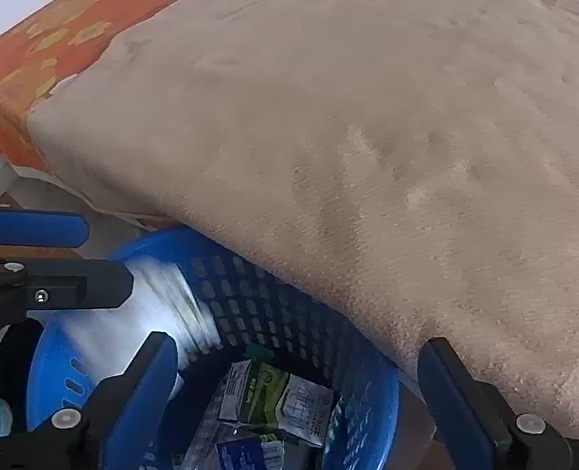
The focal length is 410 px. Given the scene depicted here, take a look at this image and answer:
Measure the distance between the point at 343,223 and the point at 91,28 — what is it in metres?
0.506

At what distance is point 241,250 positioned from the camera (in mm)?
233

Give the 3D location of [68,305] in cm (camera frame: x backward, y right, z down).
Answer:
(-12.8, -7.8, 2.5)

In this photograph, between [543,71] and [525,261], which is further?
[543,71]

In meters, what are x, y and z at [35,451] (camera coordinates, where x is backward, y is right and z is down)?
(-0.061, -0.050, 0.043)

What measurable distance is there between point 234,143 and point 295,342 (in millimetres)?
225

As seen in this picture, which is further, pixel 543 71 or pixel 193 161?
pixel 543 71

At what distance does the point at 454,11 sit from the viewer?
1.170ft

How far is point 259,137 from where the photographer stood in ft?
0.883

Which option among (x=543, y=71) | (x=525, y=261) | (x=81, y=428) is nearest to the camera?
(x=81, y=428)

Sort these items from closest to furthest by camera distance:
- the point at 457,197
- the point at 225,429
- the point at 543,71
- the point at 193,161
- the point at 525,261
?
the point at 525,261, the point at 457,197, the point at 193,161, the point at 543,71, the point at 225,429

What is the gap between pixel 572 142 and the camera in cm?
23.8

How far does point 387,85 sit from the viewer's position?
0.939 ft

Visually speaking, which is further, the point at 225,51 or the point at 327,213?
the point at 225,51

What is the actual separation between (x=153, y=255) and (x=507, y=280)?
0.833 feet

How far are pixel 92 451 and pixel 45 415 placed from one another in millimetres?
228

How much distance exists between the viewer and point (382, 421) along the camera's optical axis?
0.692 feet

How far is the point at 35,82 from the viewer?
1.355 feet

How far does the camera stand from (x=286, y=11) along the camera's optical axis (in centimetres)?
37.8

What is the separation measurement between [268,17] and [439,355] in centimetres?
37.6

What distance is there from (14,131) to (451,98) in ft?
1.600

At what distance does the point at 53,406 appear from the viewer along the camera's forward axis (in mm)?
245

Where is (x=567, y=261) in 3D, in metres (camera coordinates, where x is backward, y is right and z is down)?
(-0.191, 0.155, 0.015)
